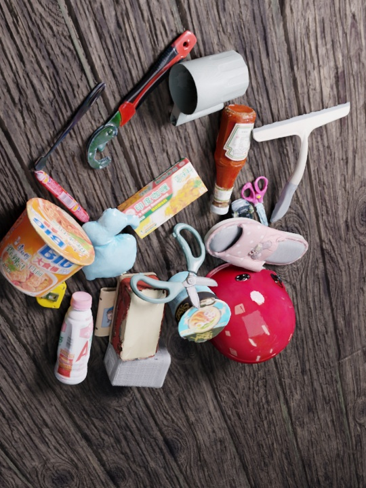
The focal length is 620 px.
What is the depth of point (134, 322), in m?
1.19
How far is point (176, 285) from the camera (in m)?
1.17
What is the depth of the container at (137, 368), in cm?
132.4
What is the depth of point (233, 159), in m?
1.10
